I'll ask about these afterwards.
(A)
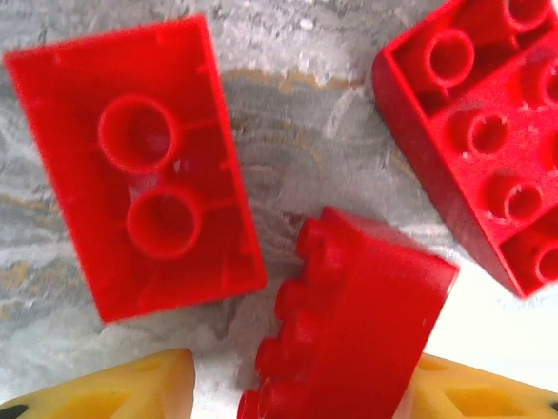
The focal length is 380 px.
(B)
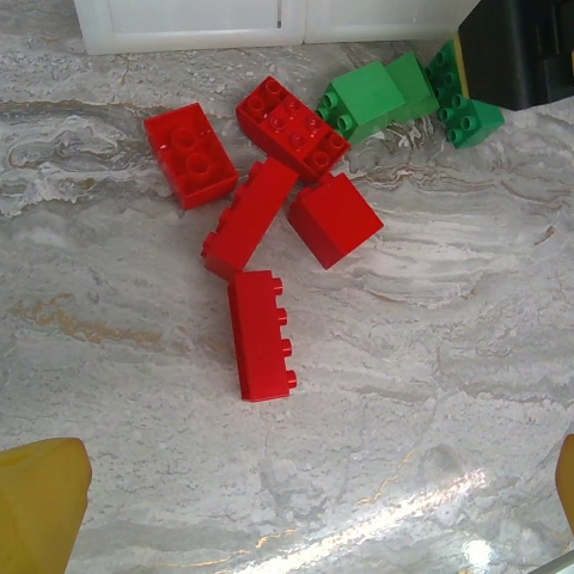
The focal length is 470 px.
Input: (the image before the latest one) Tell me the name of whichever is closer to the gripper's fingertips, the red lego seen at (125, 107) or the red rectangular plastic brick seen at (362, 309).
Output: red rectangular plastic brick
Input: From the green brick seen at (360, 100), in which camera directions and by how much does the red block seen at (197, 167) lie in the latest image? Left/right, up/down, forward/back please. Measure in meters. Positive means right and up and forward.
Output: (-0.089, -0.046, -0.027)
